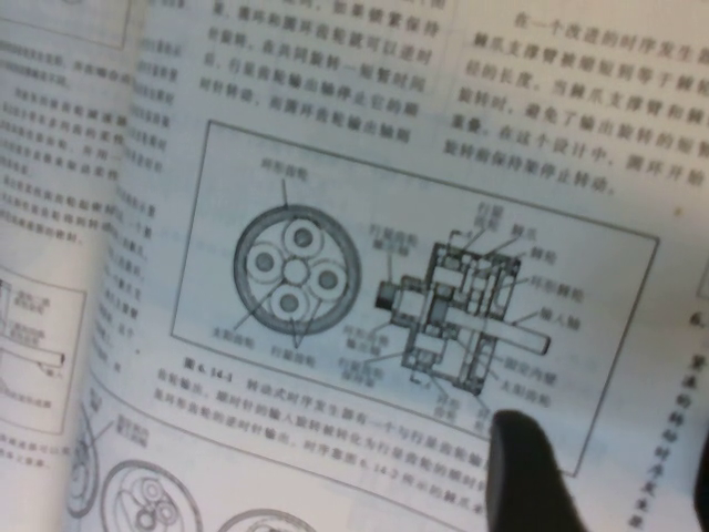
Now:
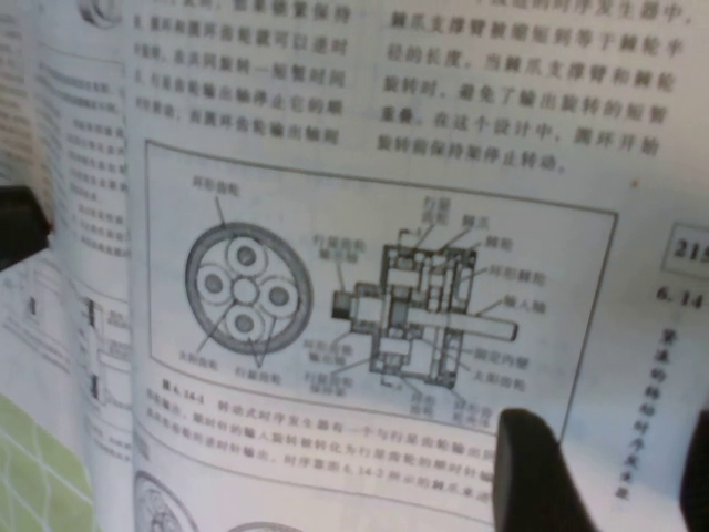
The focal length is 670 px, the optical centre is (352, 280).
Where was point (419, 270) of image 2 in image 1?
[464, 272]
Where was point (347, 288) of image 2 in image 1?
[394, 280]
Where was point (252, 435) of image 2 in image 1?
[276, 416]
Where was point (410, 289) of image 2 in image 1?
[453, 289]
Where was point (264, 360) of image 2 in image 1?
[302, 341]
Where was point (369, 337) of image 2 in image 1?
[407, 331]
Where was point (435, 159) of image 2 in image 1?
[495, 168]
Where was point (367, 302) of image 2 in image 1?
[410, 295]
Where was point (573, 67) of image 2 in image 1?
[632, 99]
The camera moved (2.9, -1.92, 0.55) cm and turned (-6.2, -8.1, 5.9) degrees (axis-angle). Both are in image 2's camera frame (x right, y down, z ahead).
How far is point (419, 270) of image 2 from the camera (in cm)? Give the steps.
Match in image 1: (464, 272)
Lens distortion: small
Corrected for the turn = (464, 272) rotated by (6.2, 8.1, -5.9) degrees = (560, 181)
Disparity in x = 560 - 419 = 141 px
Pixels from centre = 560 - 352 = 208 px
Depth = (focal length * move right - pixels from centre * move ahead) / disparity = (670 * 2.9 - 208 * 0.55) / 141 = (1943 - 114.4) / 141 = 1828.6 / 141 = 13.0 cm
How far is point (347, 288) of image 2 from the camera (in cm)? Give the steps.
Match in image 1: (394, 280)
Lens distortion: small
Corrected for the turn = (394, 280) rotated by (6.2, 8.1, -5.9) degrees = (487, 197)
Disparity in x = 487 - 347 = 140 px
Pixels from centre = 487 - 352 = 135 px
Depth = (focal length * move right - pixels from centre * move ahead) / disparity = (670 * 2.9 - 135 * 0.55) / 140 = (1943 - 74.25) / 140 = 1868.75 / 140 = 13.3 cm
